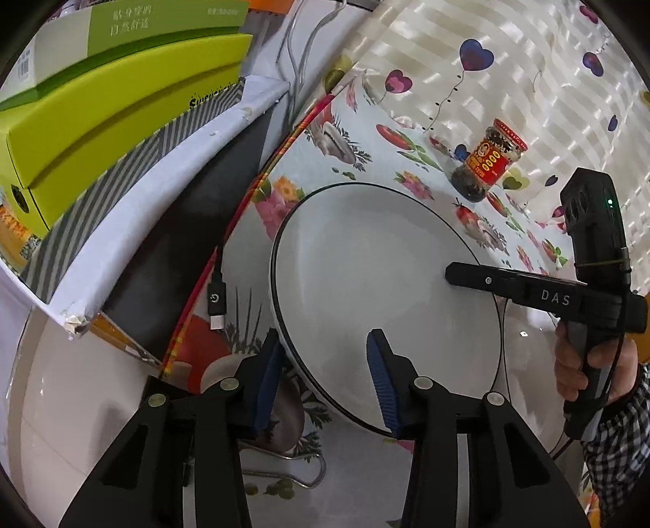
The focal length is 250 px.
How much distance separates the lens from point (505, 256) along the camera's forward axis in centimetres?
28.3

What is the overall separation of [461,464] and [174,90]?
35.5 cm

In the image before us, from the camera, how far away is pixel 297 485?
9.0 cm

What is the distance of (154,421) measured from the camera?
0.168ft

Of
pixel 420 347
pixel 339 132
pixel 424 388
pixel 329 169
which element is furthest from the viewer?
pixel 339 132

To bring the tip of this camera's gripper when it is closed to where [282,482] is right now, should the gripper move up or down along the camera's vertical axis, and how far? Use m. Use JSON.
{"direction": "down", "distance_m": 0.068}

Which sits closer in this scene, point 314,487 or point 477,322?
point 314,487

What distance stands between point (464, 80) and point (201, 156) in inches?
17.00

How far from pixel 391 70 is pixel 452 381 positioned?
0.47 m

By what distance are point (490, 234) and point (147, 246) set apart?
411 millimetres

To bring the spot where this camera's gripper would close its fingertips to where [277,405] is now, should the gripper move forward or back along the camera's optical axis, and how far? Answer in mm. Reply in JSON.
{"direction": "back", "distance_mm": 19}

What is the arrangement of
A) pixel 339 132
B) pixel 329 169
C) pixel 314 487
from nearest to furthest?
pixel 314 487 → pixel 329 169 → pixel 339 132

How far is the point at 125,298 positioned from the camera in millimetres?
165

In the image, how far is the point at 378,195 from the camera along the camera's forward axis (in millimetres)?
181

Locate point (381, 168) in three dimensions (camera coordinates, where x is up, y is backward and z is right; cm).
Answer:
(12.1, -26.7, 6.7)

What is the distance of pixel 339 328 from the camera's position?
140 mm

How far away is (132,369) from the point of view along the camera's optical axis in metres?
0.50

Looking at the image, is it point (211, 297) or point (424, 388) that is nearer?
point (424, 388)

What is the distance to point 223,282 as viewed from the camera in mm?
125

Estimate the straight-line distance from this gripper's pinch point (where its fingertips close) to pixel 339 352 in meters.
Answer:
0.01

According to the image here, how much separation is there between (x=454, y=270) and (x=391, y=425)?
14.8 centimetres

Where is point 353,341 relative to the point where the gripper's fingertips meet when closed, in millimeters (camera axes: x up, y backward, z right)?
(-5, -9, 18)

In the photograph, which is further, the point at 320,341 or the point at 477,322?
the point at 477,322

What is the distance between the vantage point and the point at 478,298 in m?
0.17

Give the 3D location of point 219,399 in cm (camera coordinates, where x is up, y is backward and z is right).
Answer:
(-3.9, -6.6, -3.2)

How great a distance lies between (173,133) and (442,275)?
0.857 ft

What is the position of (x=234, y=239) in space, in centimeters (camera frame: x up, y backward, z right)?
(2.0, -14.1, -5.3)
